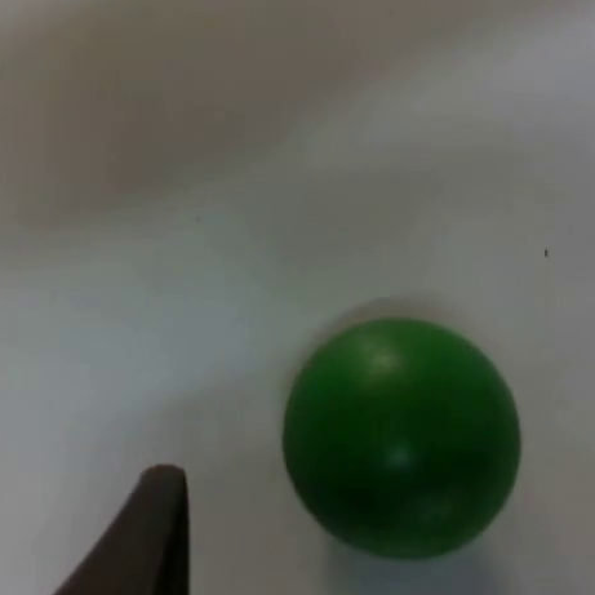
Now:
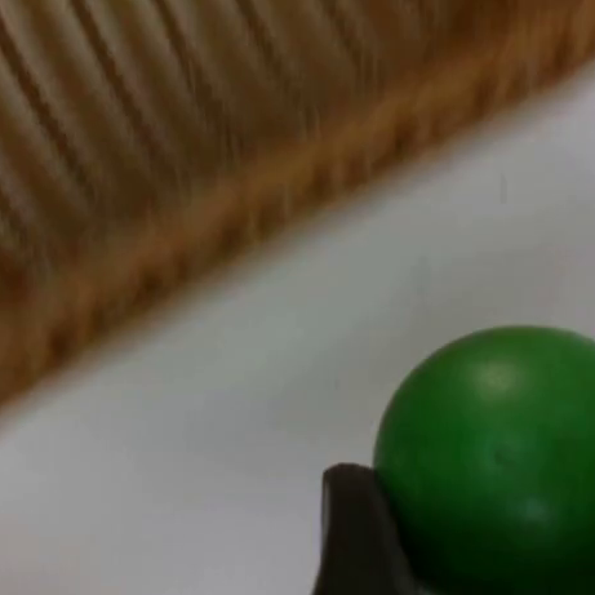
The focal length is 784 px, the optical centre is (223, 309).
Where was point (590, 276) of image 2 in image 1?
out of view
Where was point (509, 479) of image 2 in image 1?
moved
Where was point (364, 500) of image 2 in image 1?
on the gripper
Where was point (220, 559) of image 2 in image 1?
out of view
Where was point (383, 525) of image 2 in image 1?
on the gripper
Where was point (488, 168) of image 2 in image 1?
out of view
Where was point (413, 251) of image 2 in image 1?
out of view
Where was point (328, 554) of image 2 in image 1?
on the gripper
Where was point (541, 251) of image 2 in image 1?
out of view
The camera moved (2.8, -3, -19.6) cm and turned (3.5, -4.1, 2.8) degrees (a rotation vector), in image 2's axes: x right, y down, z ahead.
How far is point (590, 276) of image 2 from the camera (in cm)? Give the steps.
In image 1: out of view, so can't triangulate
Depth by eye ≈ 37.8 cm
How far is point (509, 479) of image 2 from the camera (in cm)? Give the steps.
In image 1: it moved, so can't triangulate
Depth by eye ≈ 10.1 cm
